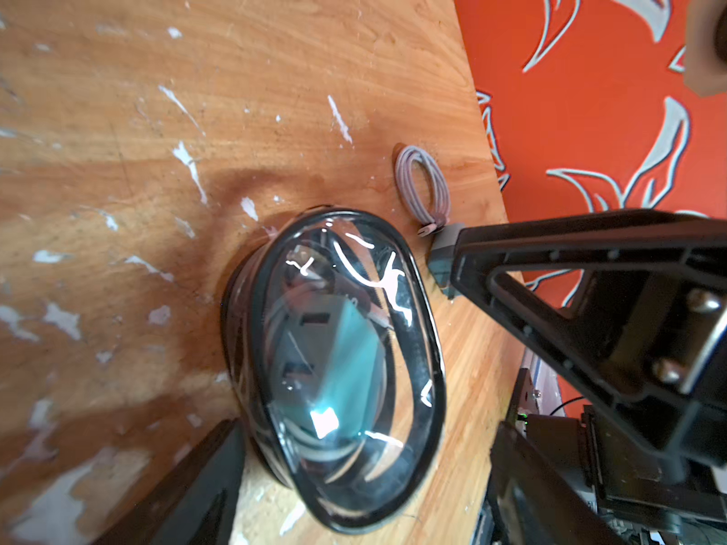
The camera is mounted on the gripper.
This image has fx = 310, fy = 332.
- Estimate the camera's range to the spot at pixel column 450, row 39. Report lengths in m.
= 0.406
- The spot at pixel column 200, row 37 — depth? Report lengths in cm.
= 12.4
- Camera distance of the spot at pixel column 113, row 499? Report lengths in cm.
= 8.5
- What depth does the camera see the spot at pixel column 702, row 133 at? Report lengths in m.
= 0.402
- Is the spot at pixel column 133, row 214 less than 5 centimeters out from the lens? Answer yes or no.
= no
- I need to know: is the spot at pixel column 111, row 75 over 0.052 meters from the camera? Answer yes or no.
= yes
